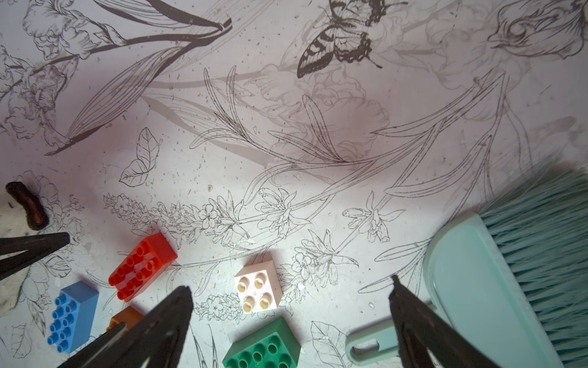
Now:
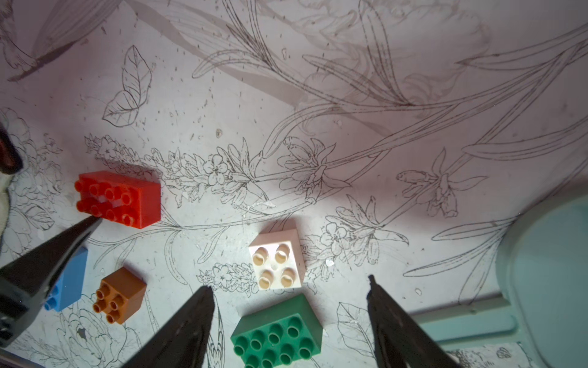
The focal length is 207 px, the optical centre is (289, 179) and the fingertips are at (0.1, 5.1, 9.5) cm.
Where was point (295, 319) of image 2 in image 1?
[274, 337]
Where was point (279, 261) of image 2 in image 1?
[257, 287]
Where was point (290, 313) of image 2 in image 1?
[270, 333]
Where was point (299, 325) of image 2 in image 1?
[277, 343]
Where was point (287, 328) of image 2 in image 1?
[267, 346]
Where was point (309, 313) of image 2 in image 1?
[288, 333]
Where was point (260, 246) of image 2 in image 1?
[242, 275]
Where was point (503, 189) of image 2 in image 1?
[417, 218]
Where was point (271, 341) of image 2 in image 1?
[255, 359]
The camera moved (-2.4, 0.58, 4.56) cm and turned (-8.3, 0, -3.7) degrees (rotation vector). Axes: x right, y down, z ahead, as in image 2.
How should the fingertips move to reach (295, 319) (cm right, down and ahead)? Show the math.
In image 1: (274, 337)
Lens distortion: small
With the camera's turn undone = (274, 337) rotated by (8.3, 0, 3.7) degrees = (267, 293)
Shift in x = 267 - 295 = -28 px
Pixels from centre = 267 - 289 = -22 px
Depth = (focal length · move right - pixels from centre · move ahead) / shift = (207 · (-2.4) - (-22) · 4.56) / (-28) = (-496.8 - (-100.32)) / (-28) = -396.48 / (-28) = 14.2 cm
Right of the camera ≈ 0.4 cm
Down from the camera ≈ 8.9 cm
Offset = (right, down, depth) - fingertips = (0.4, 8.9, 14.2) - (0.1, 5.1, 9.5) = (0.3, 3.8, 4.7) cm
Is that point where the fingertips would close? no
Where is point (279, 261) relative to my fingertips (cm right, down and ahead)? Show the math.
In image 1: (257, 287)
Lens distortion: small
With the camera's turn undone = (257, 287) rotated by (8.3, 0, 3.7) degrees = (253, 249)
Shift in x = 253 - 279 = -26 px
Pixels from centre = 253 - 289 = -36 px
Depth = (focal length · move right - pixels from centre · move ahead) / shift = (207 · (-2.4) - (-36) · 4.56) / (-26) = (-496.8 - (-164.16)) / (-26) = -332.64 / (-26) = 12.8 cm
Right of the camera ≈ -0.6 cm
Down from the camera ≈ 4.7 cm
Offset = (right, down, depth) - fingertips = (-0.6, 4.7, 12.8) - (0.1, 5.1, 9.5) = (-0.7, -0.4, 3.3) cm
Is that point where the fingertips would close? no
